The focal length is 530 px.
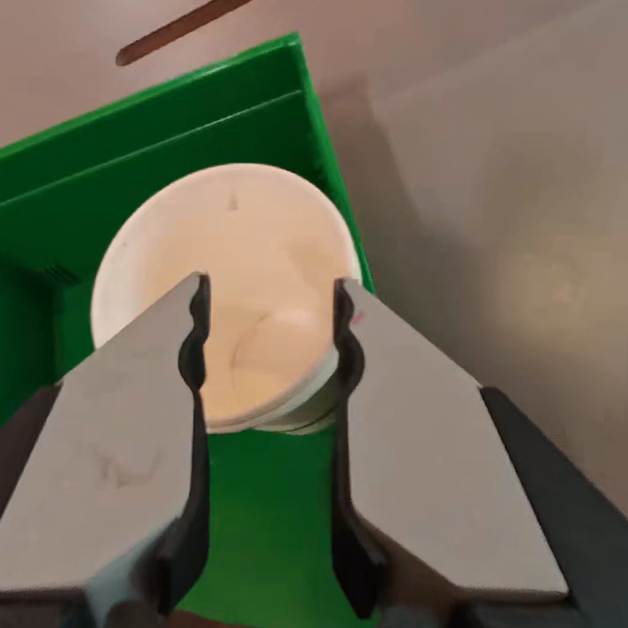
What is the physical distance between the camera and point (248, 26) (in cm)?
37.6

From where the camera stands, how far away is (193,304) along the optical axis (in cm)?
11.7

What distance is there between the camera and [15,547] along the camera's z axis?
0.06m

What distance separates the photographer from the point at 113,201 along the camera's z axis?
27.9 centimetres

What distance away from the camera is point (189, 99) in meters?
0.24

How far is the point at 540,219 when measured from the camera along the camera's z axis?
10.95 inches

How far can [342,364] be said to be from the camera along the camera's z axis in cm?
11.4

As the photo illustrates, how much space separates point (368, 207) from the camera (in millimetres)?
303

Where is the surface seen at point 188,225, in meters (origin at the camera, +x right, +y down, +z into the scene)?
(-0.044, -0.030, 0.181)

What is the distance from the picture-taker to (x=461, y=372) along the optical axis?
10.0 cm
